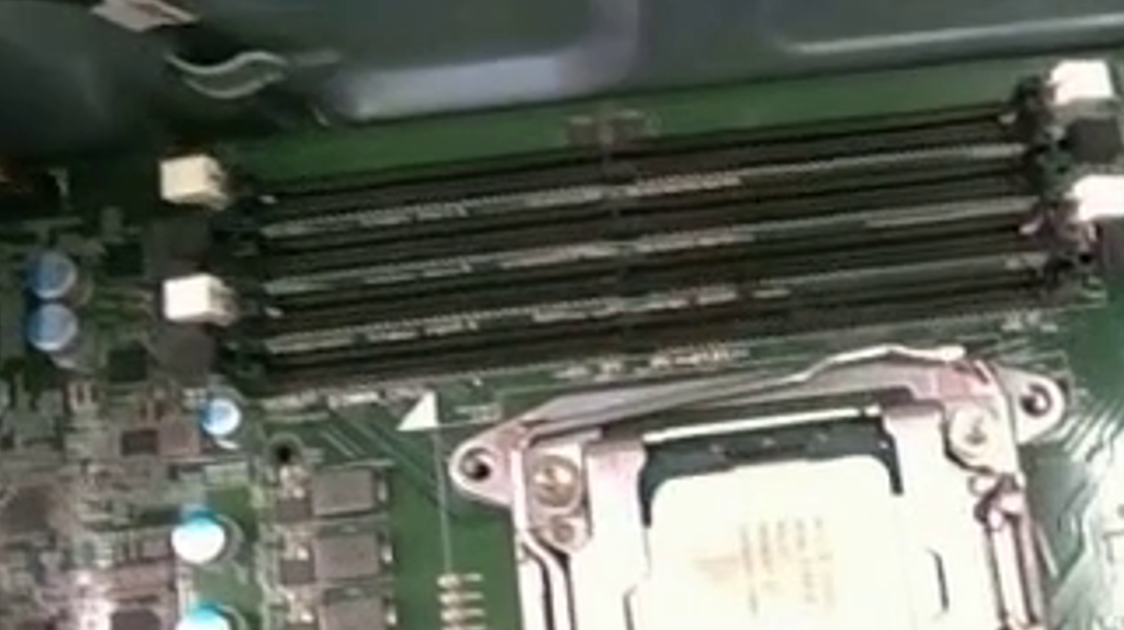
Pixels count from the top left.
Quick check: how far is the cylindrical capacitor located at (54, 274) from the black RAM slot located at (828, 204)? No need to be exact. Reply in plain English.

Somewhere around 13 cm.

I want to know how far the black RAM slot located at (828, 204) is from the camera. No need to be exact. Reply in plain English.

The camera is 24 cm from the black RAM slot located at (828, 204).

